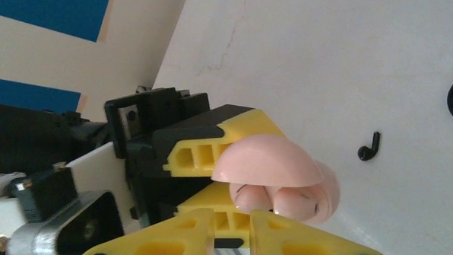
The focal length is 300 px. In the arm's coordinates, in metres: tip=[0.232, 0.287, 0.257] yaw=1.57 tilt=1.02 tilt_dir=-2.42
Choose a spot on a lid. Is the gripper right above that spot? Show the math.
Lid: pixel (267, 160)
Where the gripper would land: (440, 197)
Error right in the image ≈ -0.017 m
Error up in the image ≈ 0.022 m
Image right, in the arm's axes = (cos(yaw), sin(yaw)) = (cos(1.57), sin(1.57)) = (0.001, 1.000)
Image up, in the arm's axes = (-sin(yaw), cos(yaw)) = (-1.000, 0.001)
Move = error right × image right + error up × image up = -0.017 × (0.001, 1.000) + 0.022 × (-1.000, 0.001) = (-0.022, -0.017) m
Target = tip + move = (0.232, 0.287) + (-0.022, -0.017) = (0.210, 0.270) m
Length of the move = √((-0.022)² + (-0.017)²) = 0.028 m
Lined up (within 0.02 m)? 0.028 ≥ 0.02, so no
